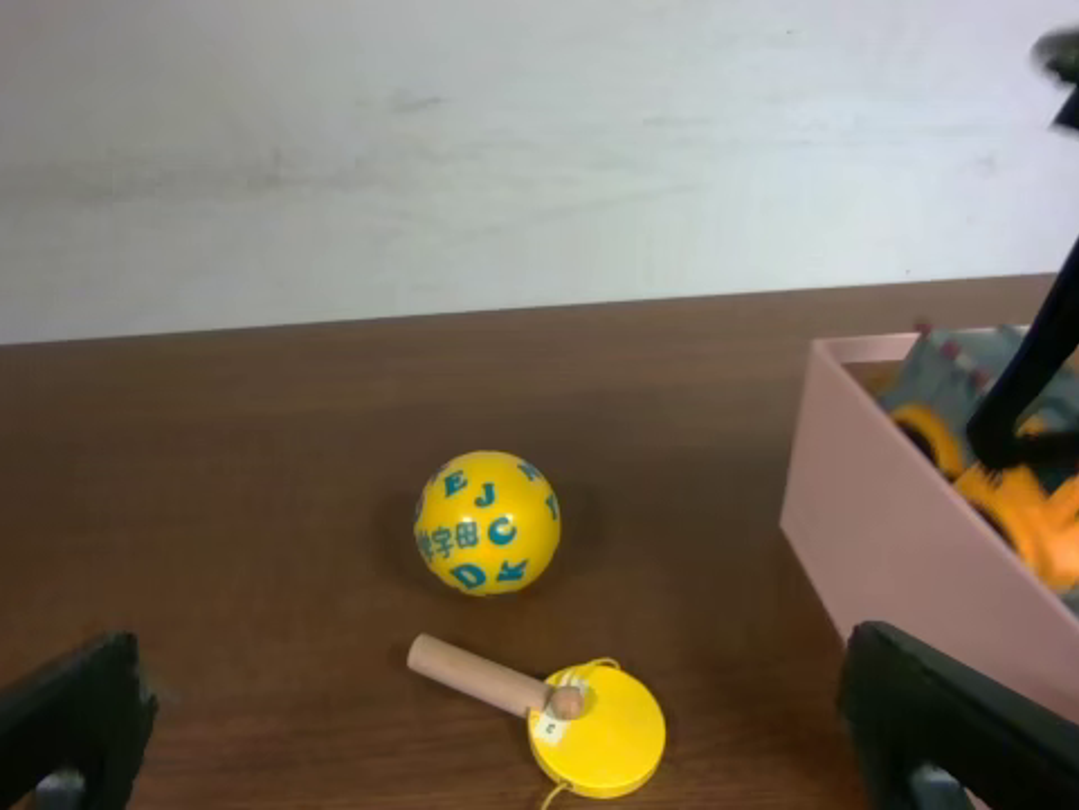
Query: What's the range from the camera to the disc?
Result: 25.6 centimetres.
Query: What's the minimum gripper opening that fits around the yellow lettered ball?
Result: 6.4 centimetres.
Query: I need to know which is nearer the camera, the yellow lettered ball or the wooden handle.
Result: The wooden handle.
